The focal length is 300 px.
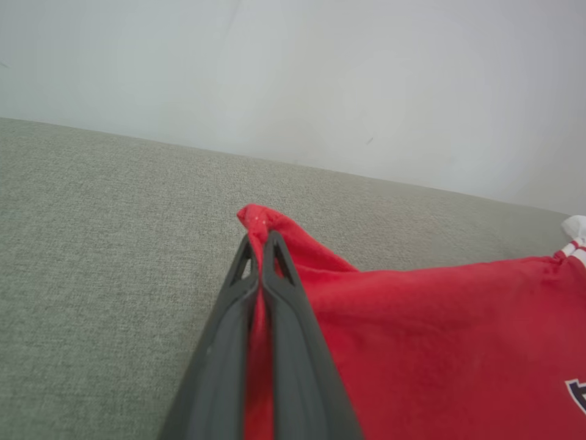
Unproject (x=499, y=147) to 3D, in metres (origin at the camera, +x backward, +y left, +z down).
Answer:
(-0.591, -0.381, -0.135)

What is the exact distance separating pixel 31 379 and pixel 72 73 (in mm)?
422

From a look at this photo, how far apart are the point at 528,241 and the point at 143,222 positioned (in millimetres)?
412

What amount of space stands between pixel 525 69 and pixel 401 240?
1.483 feet

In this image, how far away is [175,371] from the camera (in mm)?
127

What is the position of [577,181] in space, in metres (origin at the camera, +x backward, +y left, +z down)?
(-0.682, -0.603, -0.083)

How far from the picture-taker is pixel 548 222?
18.83 inches

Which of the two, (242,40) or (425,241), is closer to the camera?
(425,241)

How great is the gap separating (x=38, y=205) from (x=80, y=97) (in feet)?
1.003

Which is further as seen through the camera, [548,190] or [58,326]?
[548,190]

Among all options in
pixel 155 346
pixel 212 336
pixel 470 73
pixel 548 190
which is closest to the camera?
pixel 212 336

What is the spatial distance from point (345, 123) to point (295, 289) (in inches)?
18.28

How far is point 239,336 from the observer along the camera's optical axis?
0.216ft

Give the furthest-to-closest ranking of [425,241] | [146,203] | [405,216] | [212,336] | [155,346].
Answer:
[405,216] > [425,241] > [146,203] > [155,346] > [212,336]

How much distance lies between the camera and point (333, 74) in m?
0.449

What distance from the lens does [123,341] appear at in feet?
0.418

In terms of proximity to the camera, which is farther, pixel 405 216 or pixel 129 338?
pixel 405 216

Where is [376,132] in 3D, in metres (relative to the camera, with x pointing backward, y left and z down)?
(-0.522, -0.140, -0.147)

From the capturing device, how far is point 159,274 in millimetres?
160

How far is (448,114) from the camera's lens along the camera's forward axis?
0.529 metres

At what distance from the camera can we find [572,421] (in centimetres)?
16.7

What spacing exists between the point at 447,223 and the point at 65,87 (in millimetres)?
518

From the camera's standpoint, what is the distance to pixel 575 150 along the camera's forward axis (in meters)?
0.630
